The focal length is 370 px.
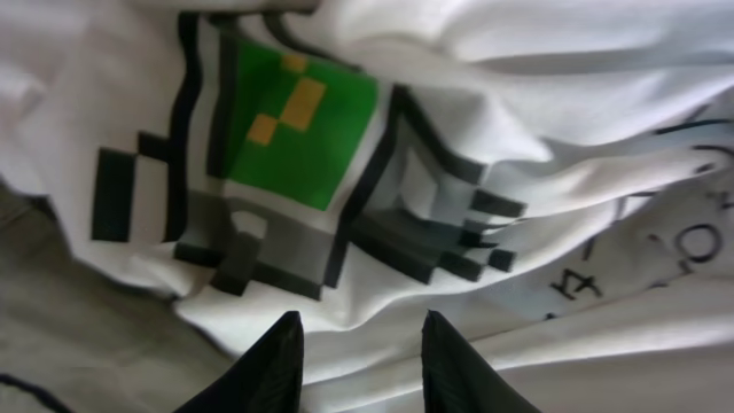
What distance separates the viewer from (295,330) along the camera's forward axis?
0.085 meters

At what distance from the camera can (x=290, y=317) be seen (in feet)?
0.289

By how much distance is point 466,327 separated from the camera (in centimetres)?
15.8

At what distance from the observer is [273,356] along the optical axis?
7.0cm

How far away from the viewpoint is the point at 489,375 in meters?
0.063

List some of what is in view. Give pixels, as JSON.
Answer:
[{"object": "white T-shirt", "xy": [459, 69]}]

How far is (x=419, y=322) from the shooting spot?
6.16 inches

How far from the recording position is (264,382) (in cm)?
6.3

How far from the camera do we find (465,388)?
0.198 feet

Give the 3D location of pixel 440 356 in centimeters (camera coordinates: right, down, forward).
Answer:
(1.5, 3.0, 7.4)
